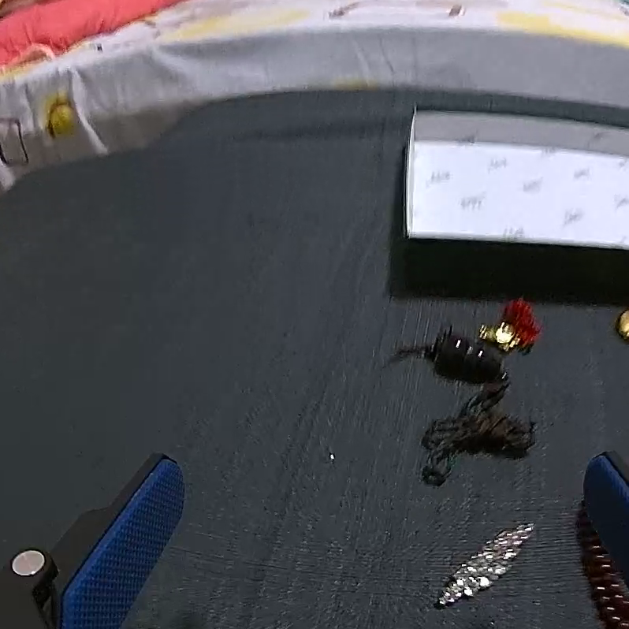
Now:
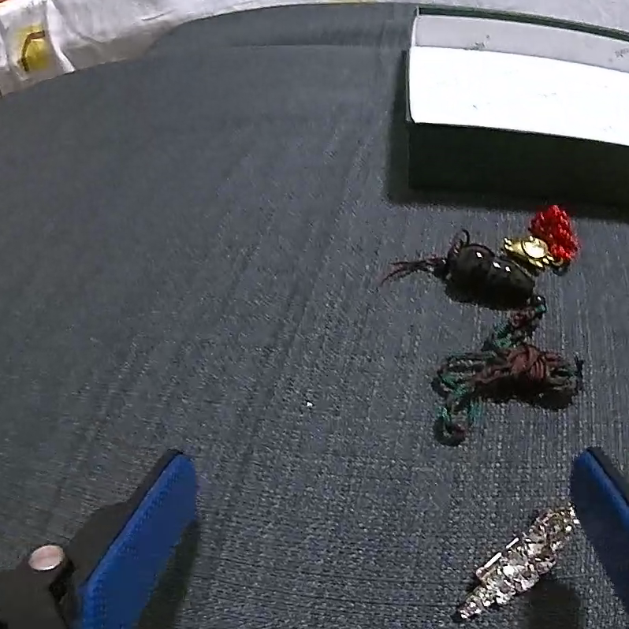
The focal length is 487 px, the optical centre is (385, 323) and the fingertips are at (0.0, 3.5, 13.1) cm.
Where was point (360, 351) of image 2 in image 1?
[368, 417]
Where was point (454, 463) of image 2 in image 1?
[437, 498]
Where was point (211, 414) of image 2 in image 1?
[258, 464]
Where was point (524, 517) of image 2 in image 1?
[487, 535]
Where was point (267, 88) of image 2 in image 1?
[285, 186]
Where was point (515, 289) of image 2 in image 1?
[485, 369]
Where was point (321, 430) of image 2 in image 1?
[341, 475]
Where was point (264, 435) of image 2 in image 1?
[299, 478]
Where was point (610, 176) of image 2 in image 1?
[572, 269]
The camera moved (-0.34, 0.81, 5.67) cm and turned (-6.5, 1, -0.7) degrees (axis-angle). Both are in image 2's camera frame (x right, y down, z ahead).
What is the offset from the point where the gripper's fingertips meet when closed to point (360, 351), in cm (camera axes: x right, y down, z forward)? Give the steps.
Match in image 1: (368, 417)
Lens distortion: small
Without the rotation = (368, 417) rotated by (6.5, -1, 0.7) degrees = (359, 360)
Parallax in y = 360 - 351 = 9 px, too small to triangulate
Depth ~ 16.0 cm
Right of the camera = (x - centre x) * depth / focal length = (360 - 385) * 16.0 / 487 = -0.8 cm
Down from the camera = (y - centre y) * depth / focal length = (351 - 323) * 16.0 / 487 = 0.9 cm
From the fingertips = (right, down, depth) - fingertips = (-0.8, 0.9, 16.0) - (0.0, 3.5, 13.1) = (-0.8, -2.6, 2.9) cm
Is that point where the fingertips would close? no
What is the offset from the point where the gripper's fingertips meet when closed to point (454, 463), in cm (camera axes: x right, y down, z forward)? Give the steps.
Match in image 1: (437, 498)
Lens distortion: small
Without the rotation = (437, 498) rotated by (6.5, -1, 0.7) degrees = (425, 438)
Parallax in x = 425 - 454 = -29 px
Pixels from centre = 425 - 385 = 40 px
Depth = (focal length * move right - pixels from centre * move ahead) / parallax = (487 * (-0.34) - 40 * 5.67) / (-29) = (-165.58 - 226.8) / (-29) = -392.38 / (-29) = 13.5 cm
Right of the camera ~ 2.0 cm
Down from the camera ~ 4.1 cm
From the fingertips = (right, down, depth) - fingertips = (2.0, 4.1, 13.5) - (0.0, 3.5, 13.1) = (2.0, 0.6, 0.4) cm
Is that point where the fingertips would close? maybe
